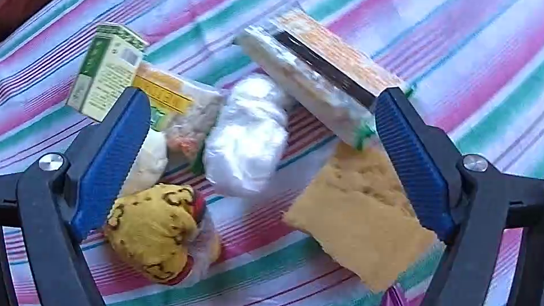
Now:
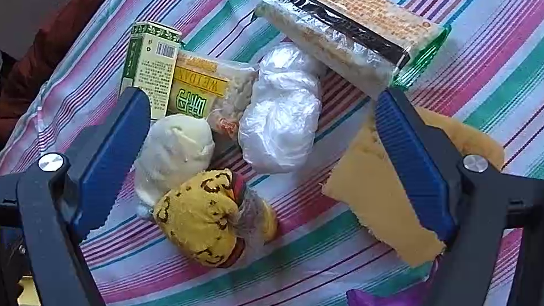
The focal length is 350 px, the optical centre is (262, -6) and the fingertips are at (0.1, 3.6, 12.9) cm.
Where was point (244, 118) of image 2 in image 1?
[212, 138]
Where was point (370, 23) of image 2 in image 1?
[346, 70]
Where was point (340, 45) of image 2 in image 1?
[318, 84]
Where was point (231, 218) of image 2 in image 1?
[188, 235]
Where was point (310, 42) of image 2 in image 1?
[288, 77]
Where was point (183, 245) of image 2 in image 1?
[134, 257]
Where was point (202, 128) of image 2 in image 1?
[159, 141]
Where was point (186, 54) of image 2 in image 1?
[149, 65]
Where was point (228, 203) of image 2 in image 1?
[188, 219]
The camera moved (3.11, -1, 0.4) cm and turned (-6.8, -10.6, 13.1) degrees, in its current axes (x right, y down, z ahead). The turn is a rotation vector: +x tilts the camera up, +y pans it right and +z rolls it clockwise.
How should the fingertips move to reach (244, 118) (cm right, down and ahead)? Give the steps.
Same point in image 1: (212, 138)
Lens distortion: small
Corrected for the turn = (212, 138) rotated by (6.8, 10.6, -13.1) degrees = (305, 92)
Parallax in x = 305 - 244 = 61 px
Pixels from centre = 305 - 262 = 43 px
Depth = (focal length × move right - pixels from centre × move ahead) / parallax = (350 × 3.11 - 43 × 0.4) / 61 = (1088.5 - 17.2) / 61 = 1071.3 / 61 = 17.6 cm
Right of the camera ≈ -0.9 cm
Down from the camera ≈ 6.5 cm
From the fingertips = (right, down, depth) - fingertips = (-0.9, 6.5, 17.6) - (0.1, 3.6, 12.9) = (-1.0, 2.9, 4.7) cm
Between the fingers? no
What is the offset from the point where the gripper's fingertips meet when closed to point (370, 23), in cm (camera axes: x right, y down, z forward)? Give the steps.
Same point in image 1: (346, 70)
Lens distortion: small
Corrected for the turn = (346, 70) rotated by (6.8, 10.6, -13.1) degrees = (428, 2)
Parallax in x = 428 - 370 = 58 px
Pixels from centre = 428 - 262 = 166 px
Depth = (focal length × move right - pixels from centre × move ahead) / parallax = (350 × 3.11 - 166 × 0.4) / 58 = (1088.5 - 66.4) / 58 = 1022.1 / 58 = 17.6 cm
Right of the camera ≈ 5.6 cm
Down from the camera ≈ 1.5 cm
From the fingertips = (right, down, depth) - fingertips = (5.6, 1.5, 17.6) - (0.1, 3.6, 12.9) = (5.5, -2.1, 4.7) cm
Between the fingers? no
